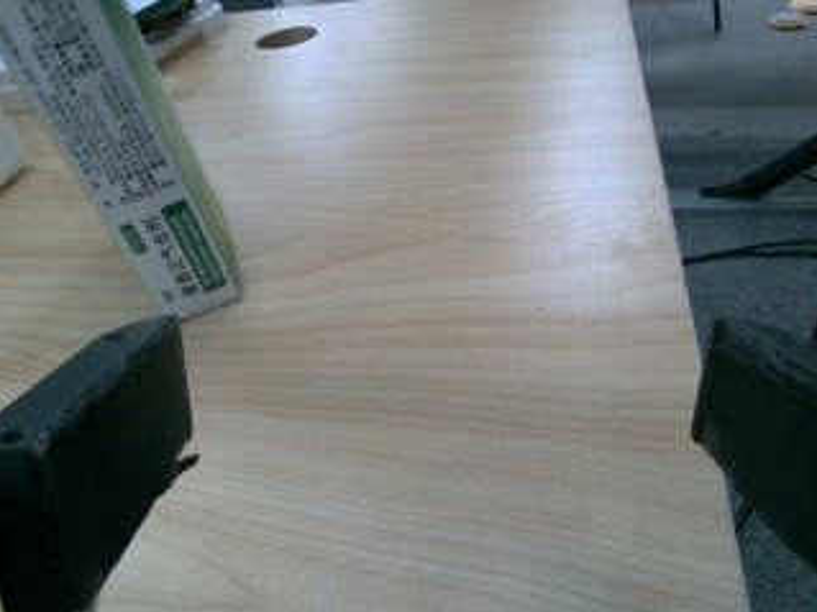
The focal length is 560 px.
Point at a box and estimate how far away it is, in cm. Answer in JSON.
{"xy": [67, 42], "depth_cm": 13.7}
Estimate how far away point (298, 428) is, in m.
0.157
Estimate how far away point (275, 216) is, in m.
0.241
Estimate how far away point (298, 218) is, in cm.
23.6
